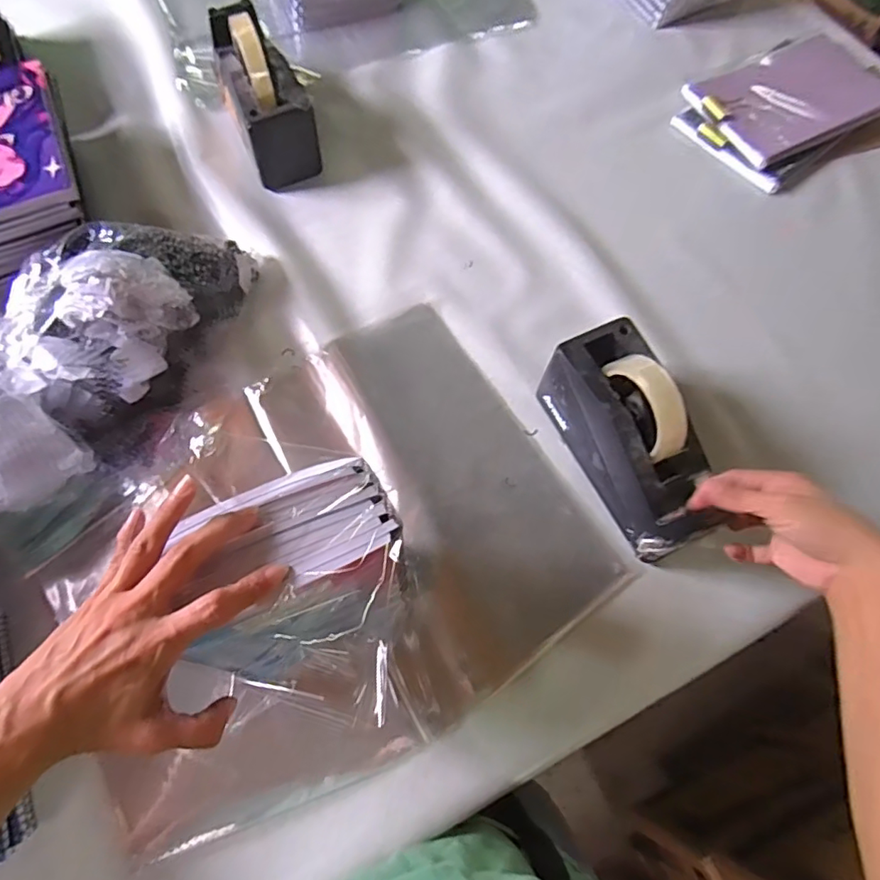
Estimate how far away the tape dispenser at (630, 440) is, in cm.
47.6
